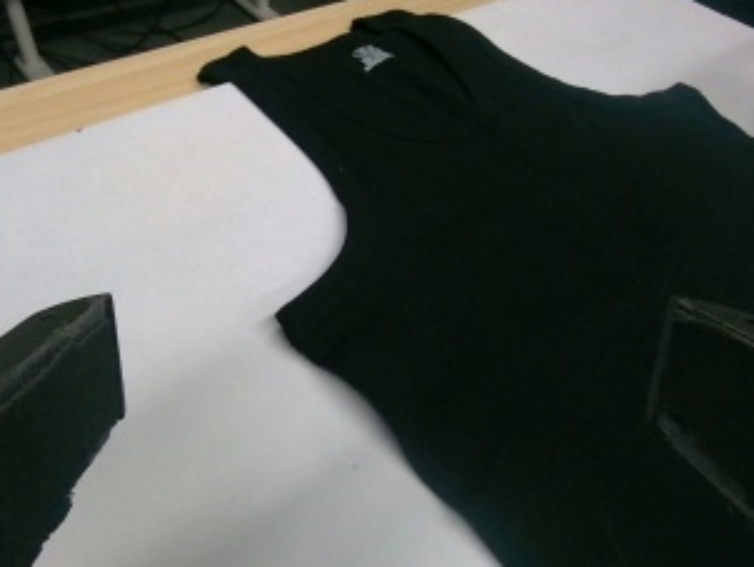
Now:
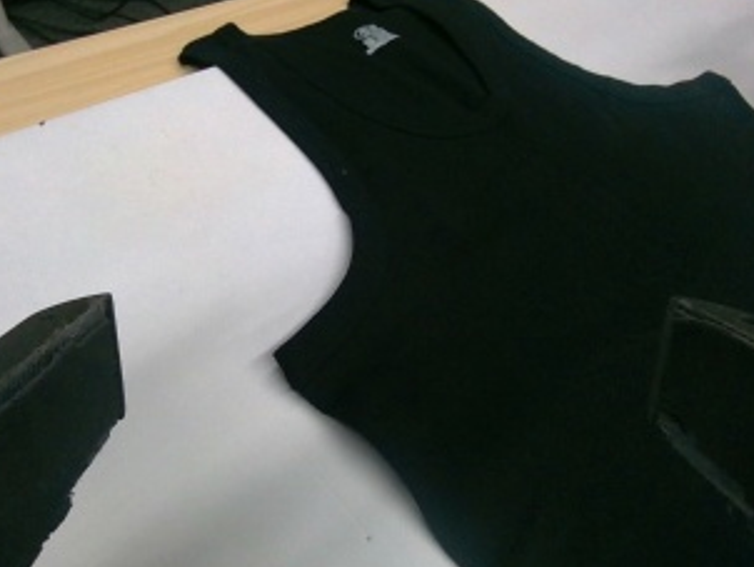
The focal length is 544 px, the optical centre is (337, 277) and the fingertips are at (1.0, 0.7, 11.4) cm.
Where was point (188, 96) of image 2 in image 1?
[204, 107]
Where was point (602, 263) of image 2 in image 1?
[572, 246]
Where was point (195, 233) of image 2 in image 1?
[208, 220]
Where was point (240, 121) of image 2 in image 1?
[250, 127]
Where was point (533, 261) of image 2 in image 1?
[508, 244]
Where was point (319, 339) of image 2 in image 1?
[315, 305]
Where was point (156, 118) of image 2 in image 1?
[176, 126]
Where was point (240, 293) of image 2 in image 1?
[247, 268]
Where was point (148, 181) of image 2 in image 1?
[168, 177]
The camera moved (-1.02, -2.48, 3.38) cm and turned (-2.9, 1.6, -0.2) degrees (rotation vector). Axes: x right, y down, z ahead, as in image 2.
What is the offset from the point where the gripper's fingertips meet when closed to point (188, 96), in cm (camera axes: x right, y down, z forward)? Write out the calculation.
Match in image 1: (204, 107)
Lens distortion: small
With the camera's turn undone = (204, 107) rotated by (2.9, -1.6, 0.2) degrees = (186, 74)
Disparity in y = 74 - 96 = -22 px
Pixels from centre = 74 - 277 = -203 px
Depth = (focal length · move down - pixels from centre · move ahead) / disparity = (544 · (-2.48) - (-203) · 3.38) / (-22) = (-1349.12 - (-686.14)) / (-22) = -662.98 / (-22) = 30.1 cm
Right of the camera = (x - centre x) · depth / focal length = (188 - 337) · 30.1 / 544 = -8.2 cm
Down from the camera = (y - centre y) · depth / focal length = (96 - 277) · 30.1 / 544 = -10.0 cm
Offset = (right, down, depth) - fingertips = (-8.2, -10.0, 30.1) - (1.0, 0.7, 11.4) = (-9.2, -10.7, 18.7) cm
Between the fingers? no
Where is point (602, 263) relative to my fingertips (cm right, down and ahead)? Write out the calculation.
Match in image 1: (572, 246)
Lens distortion: small
With the camera's turn undone = (572, 246) rotated by (2.9, -1.6, 0.2) degrees = (555, 220)
Disparity in x = 555 - 602 = -47 px
Pixels from centre = 555 - 337 = 218 px
Depth = (focal length · move right - pixels from centre · move ahead) / disparity = (544 · (-1.02) - 218 · 3.38) / (-47) = (-554.88 - 736.84) / (-47) = -1291.72 / (-47) = 27.5 cm
Right of the camera ≈ 13.5 cm
Down from the camera ≈ -0.7 cm
Offset = (right, down, depth) - fingertips = (13.5, -0.7, 27.5) - (1.0, 0.7, 11.4) = (12.5, -1.4, 16.1) cm
Between the fingers? no
